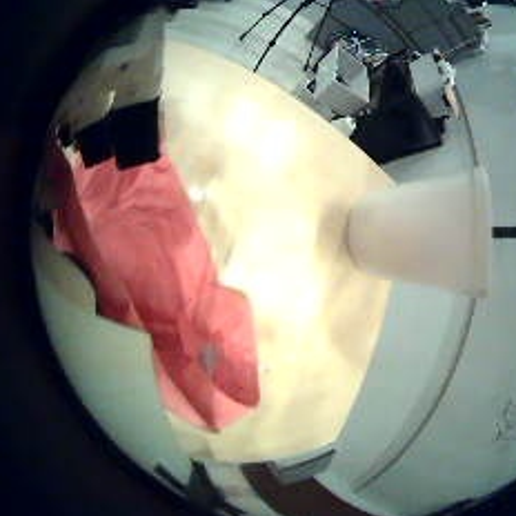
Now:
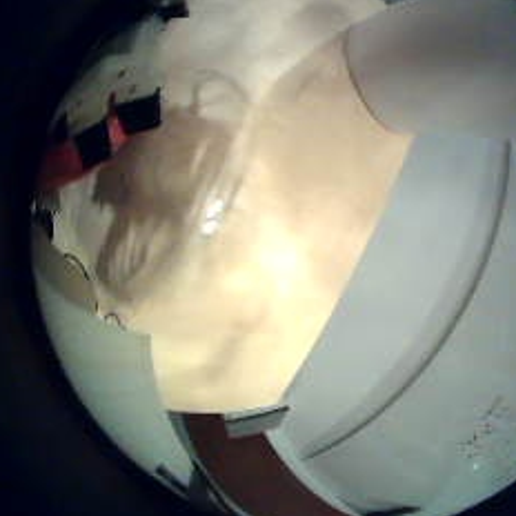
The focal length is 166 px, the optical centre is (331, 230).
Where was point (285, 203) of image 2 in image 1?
[336, 343]
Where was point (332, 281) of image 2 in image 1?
[362, 362]
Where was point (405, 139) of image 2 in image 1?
[391, 267]
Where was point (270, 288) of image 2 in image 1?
[333, 377]
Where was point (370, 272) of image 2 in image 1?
[385, 327]
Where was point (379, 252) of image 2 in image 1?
[389, 309]
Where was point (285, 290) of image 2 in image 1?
[340, 375]
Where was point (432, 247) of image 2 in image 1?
[431, 299]
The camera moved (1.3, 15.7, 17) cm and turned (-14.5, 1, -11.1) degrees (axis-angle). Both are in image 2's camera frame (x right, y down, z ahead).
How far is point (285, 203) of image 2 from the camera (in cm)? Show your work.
Same point in image 1: (336, 343)
Lens distortion: too large to triangulate
Depth by eye ≈ 14.6 cm
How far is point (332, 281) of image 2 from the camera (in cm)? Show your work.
Same point in image 1: (362, 362)
Lens distortion: too large to triangulate
Depth by eye ≈ 21.6 cm
